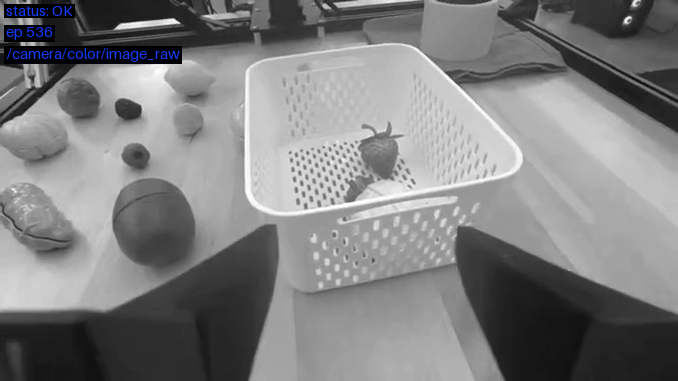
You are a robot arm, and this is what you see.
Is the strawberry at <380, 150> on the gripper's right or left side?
right
